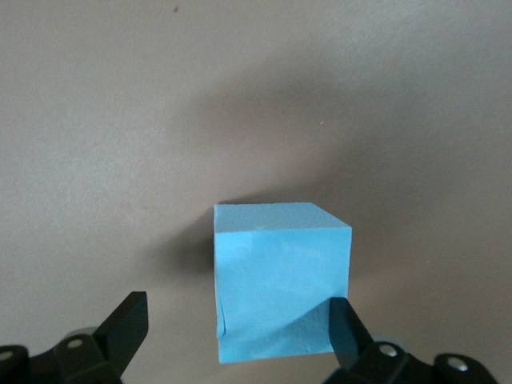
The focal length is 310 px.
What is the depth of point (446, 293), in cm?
20.8
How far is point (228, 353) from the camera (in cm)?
14.1
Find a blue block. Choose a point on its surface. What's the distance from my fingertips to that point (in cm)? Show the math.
Where the fingertips would meet: at (239, 312), depth ≈ 16.4 cm
Blue block: at (283, 252), depth ≈ 13.6 cm
Forward = object depth - fingertip depth = 13.6 - 16.4 = -2.8 cm
Right of the fingertips ≈ 2.1 cm
Down from the fingertips ≈ -3.7 cm
Straight-line distance = √(forward² + right² + down²) = √((-2.8)² + 2.1² + (-3.7)²) = 5.1 cm
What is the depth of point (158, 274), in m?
0.190
